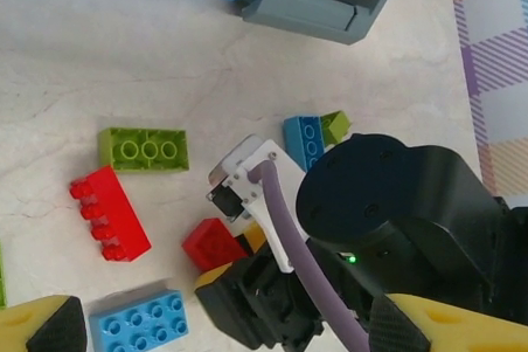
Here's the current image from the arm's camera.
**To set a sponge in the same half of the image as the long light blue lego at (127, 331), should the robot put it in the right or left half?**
Left.

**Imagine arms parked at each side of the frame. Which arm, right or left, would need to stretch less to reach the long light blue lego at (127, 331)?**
Left.

